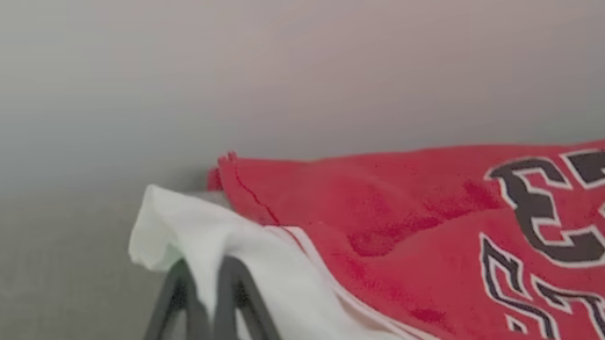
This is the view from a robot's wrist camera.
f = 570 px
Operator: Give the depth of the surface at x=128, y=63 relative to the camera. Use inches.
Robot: 15.2in
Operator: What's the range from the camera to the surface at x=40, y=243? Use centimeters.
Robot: 25.1cm
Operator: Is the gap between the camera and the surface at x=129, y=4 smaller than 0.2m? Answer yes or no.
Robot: no
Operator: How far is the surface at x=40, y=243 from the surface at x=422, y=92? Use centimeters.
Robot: 31.2cm
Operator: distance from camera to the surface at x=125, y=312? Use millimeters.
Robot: 234mm
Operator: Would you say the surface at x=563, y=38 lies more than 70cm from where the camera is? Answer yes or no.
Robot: no
